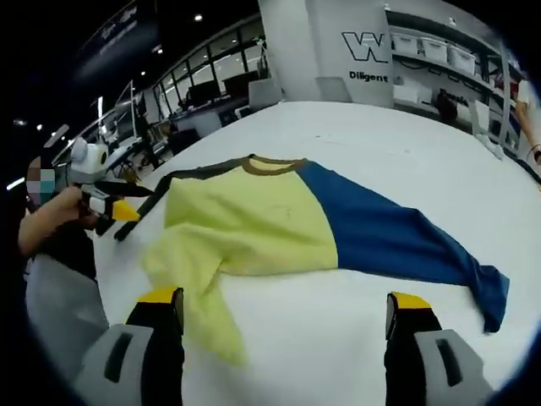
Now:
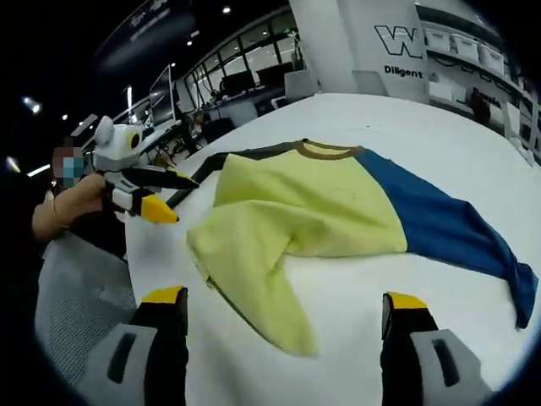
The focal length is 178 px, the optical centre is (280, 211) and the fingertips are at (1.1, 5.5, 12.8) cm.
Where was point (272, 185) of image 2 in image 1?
[209, 208]
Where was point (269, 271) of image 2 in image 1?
[203, 291]
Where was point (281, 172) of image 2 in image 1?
[220, 193]
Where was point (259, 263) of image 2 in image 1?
[194, 284]
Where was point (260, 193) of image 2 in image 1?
[199, 215]
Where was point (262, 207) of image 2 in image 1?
[195, 233]
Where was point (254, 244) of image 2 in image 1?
[190, 265]
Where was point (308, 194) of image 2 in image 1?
[244, 214]
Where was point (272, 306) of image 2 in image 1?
[206, 323]
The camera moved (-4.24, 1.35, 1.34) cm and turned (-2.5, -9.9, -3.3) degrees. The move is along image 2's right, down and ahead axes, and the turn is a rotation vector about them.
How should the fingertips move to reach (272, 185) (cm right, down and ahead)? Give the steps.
In image 1: (209, 208)
Lens distortion: too large to triangulate
Depth by eye ≈ 22.3 cm
Right of the camera = (x - centre x) * depth / focal length = (272 - 280) * 22.3 / 178 = -1.0 cm
Down from the camera = (y - centre y) * depth / focal length = (185 - 211) * 22.3 / 178 = -3.3 cm
From the fingertips = (right, down, depth) - fingertips = (-1.0, -3.3, 22.3) - (1.1, 5.5, 12.8) = (-2.1, -8.8, 9.5) cm
Between the fingers? no
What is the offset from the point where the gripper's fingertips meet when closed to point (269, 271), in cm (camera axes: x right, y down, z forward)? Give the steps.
In image 1: (203, 291)
Lens distortion: too large to triangulate
Depth by eye ≈ 16.1 cm
Right of the camera ≈ -1.1 cm
Down from the camera ≈ 5.7 cm
From the fingertips = (right, down, depth) - fingertips = (-1.1, 5.7, 16.1) - (1.1, 5.5, 12.8) = (-2.2, 0.2, 3.3) cm
Between the fingers? no
